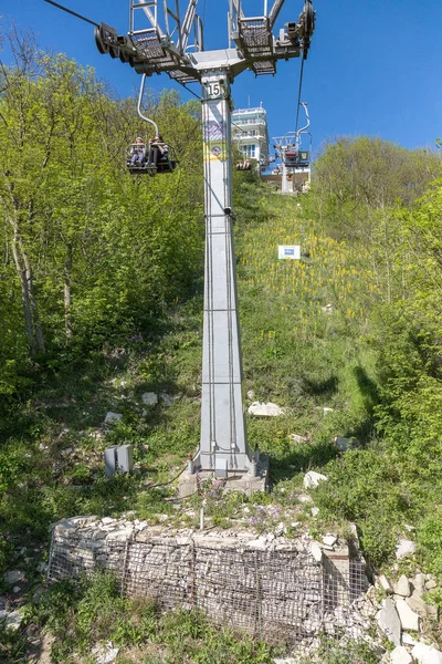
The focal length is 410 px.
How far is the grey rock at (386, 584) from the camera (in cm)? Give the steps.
Endpoints: (380, 574), (390, 593)
True size ~ 25.8 cm
Apparent size = sqrt((390 - 380)**2 + (593 - 574)**2) = 21 px
Distance from the camera = focal length * true size / apparent size = 410 * 25.8 / 21 = 503.7 cm
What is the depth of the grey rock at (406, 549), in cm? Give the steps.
Endpoints: (401, 539), (401, 560)
True size ~ 27.5 cm
Apparent size = 560 - 539 = 21 px
Distance from the camera = focal length * true size / apparent size = 410 * 27.5 / 21 = 536.9 cm
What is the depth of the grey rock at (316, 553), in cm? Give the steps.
Endpoints: (313, 542), (320, 562)
True size ~ 24.7 cm
Apparent size = sqrt((320 - 313)**2 + (562 - 542)**2) = 21 px
Distance from the camera = focal length * true size / apparent size = 410 * 24.7 / 21 = 482.2 cm
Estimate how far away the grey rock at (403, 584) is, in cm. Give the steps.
Endpoints: (403, 574), (403, 597)
True size ~ 26.8 cm
Apparent size = 597 - 574 = 23 px
Distance from the camera = focal length * true size / apparent size = 410 * 26.8 / 23 = 477.7 cm
